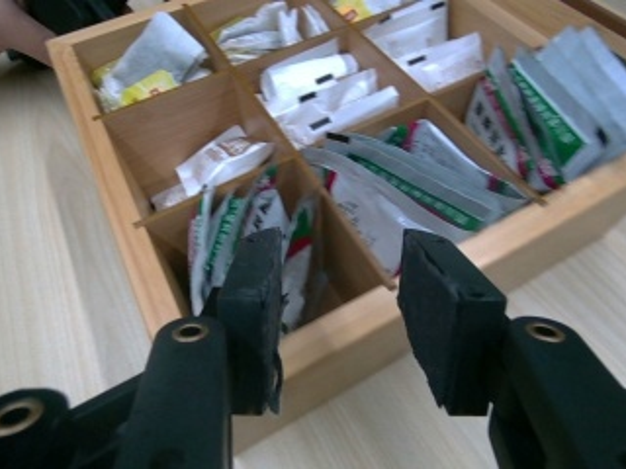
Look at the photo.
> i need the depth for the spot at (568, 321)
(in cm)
21.5 centimetres
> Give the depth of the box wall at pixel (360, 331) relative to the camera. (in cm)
13.9 centimetres
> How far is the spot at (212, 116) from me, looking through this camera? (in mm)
228 millimetres
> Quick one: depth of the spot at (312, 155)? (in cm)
18.0 centimetres
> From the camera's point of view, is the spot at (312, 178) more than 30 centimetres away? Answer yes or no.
No
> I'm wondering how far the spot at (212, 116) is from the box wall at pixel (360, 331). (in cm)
14.8 centimetres
